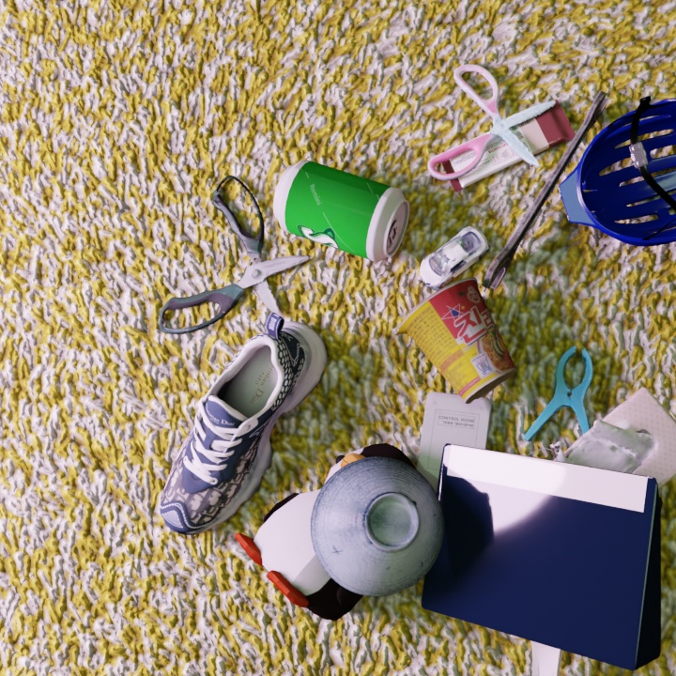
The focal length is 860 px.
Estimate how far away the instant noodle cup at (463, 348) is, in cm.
94.2
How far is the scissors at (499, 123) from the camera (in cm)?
102.1
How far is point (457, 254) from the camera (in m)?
0.986
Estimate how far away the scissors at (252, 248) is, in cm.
103.5
